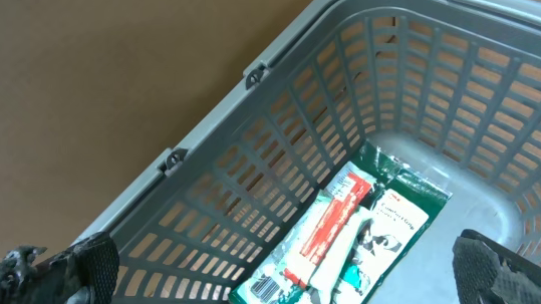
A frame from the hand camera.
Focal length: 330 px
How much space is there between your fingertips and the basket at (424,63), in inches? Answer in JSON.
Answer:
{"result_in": 11.9}
